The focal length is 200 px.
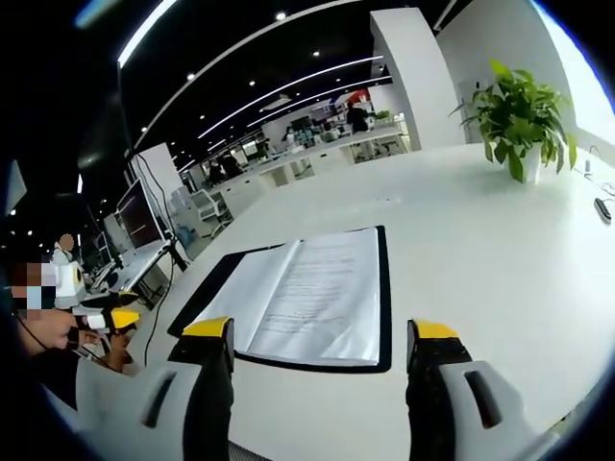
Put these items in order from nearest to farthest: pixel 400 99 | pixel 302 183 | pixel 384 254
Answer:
pixel 384 254, pixel 302 183, pixel 400 99

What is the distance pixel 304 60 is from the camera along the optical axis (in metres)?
3.314

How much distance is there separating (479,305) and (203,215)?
3632 mm

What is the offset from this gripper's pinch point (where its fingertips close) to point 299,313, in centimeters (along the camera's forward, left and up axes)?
(16.6, 2.9, -5.8)

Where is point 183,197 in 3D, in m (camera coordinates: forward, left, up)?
(3.178, 2.488, 0.704)

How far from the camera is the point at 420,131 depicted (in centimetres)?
217.6

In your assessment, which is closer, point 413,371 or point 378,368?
point 413,371

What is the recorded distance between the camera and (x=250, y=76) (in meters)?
3.144

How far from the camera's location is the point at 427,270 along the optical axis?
0.929 feet

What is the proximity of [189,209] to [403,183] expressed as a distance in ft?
11.883

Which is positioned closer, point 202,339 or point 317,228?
point 202,339

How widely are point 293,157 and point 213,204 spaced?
1.463m

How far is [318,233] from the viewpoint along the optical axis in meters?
0.517

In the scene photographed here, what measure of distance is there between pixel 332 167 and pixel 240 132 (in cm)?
448.0

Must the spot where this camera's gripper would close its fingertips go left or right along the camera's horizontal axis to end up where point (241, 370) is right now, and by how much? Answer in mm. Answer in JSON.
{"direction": "left", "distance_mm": 112}

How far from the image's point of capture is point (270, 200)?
40.27 inches

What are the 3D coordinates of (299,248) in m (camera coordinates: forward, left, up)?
(0.463, 0.037, -0.031)

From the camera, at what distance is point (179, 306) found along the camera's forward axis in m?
0.439

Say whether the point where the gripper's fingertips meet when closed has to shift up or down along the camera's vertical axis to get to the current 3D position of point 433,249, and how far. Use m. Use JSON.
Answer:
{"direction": "up", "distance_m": 0.036}

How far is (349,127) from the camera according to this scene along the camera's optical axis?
420.6 cm

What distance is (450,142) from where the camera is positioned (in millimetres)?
2145

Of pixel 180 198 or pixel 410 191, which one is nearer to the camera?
pixel 410 191

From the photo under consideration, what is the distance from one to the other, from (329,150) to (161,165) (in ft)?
12.552

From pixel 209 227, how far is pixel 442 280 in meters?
3.606

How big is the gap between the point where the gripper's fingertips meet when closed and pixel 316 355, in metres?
0.123

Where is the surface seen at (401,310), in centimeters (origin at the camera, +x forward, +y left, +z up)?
(24.3, -11.5, -10.2)

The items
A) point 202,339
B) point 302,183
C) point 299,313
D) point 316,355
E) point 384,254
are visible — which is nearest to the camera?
point 202,339
